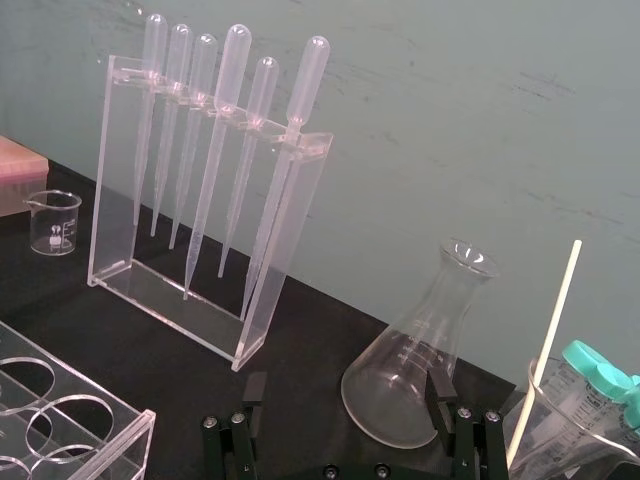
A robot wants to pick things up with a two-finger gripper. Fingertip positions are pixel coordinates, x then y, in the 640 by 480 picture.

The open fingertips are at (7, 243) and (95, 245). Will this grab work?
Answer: No

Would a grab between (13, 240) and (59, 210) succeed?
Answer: Yes

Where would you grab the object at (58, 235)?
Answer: [[10, 226], [93, 229]]

